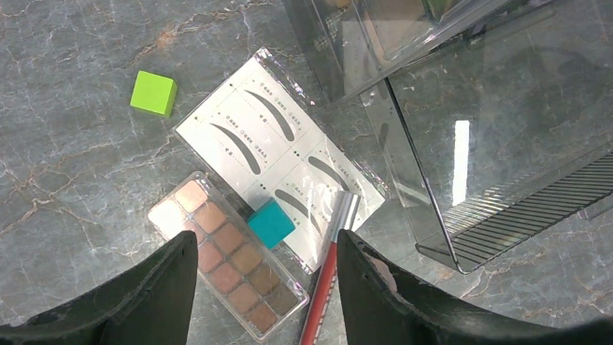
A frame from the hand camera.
1. If someone pokes the left side of the teal cube located at (271, 224) from the camera's perspective, does it slide closer or farther with respect to the green cube located at (155, 87)?
Farther.
2. Would pushing the green cube located at (155, 87) to the right, as seen from the camera, move it toward the teal cube located at (271, 224)?
Yes.
